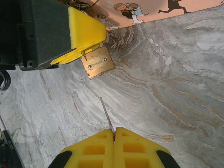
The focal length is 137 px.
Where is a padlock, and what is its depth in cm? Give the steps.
Pixel: (99, 64)
Opposite edges: (84, 67), (110, 55)
Size in the image = sqrt((110 - 84)^2 + (67 - 55)^2) = 29 px
Actual size ≈ 3.0 cm
Distance from the camera = focal length * actual size / size in the image = 137 * 3.0 / 29 = 14.2 cm
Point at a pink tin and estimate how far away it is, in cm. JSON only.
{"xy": [157, 7], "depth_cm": 12.6}
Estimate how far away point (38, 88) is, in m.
0.325
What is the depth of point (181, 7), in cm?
12.0
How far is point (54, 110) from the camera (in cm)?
25.7
